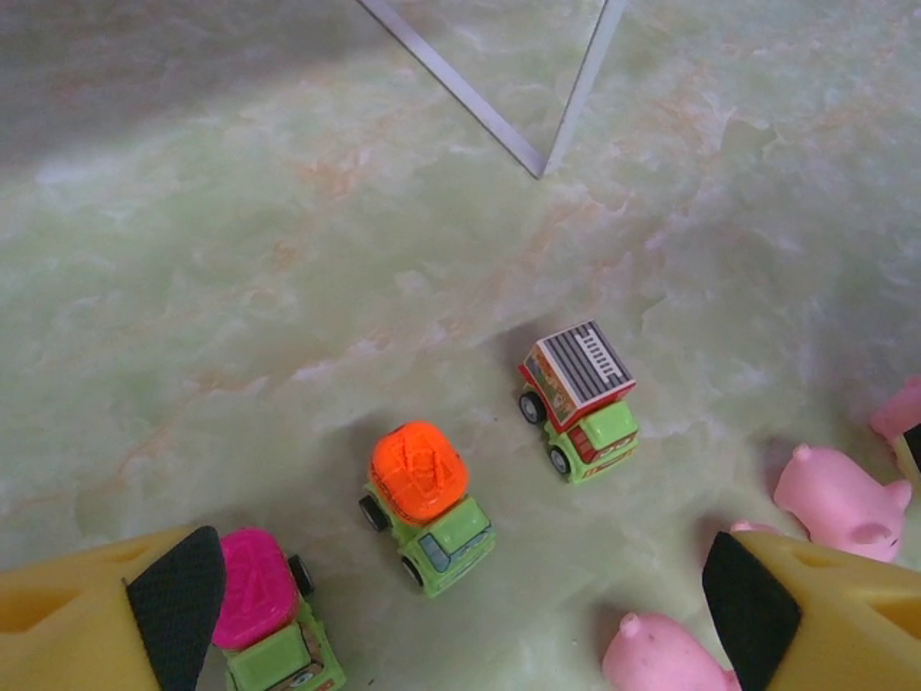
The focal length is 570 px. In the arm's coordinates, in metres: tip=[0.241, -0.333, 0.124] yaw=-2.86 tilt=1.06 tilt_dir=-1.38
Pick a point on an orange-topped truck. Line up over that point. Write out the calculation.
Orange-topped truck: at (418, 500)
Spot straight below the gripper: (412, 599)
Gap right in the image ≈ -0.003 m
Gap up in the image ≈ 0.024 m
Image right, in the arm's axes = (cos(yaw), sin(yaw)) = (cos(-2.86), sin(-2.86)) = (-0.961, -0.278)
Image up, in the arm's axes = (-sin(yaw), cos(yaw)) = (0.278, -0.961)
Move = gap right × image right + gap up × image up = -0.003 × (-0.961, -0.278) + 0.024 × (0.278, -0.961) = (0.010, -0.022) m
New position = tip + move = (0.241, -0.333) + (0.010, -0.022) = (0.251, -0.355) m
Length of the move = √(0.010² + (-0.022)²) = 0.024 m
Already lined up (within 0.02 m)? 0.024 ≥ 0.02, so no
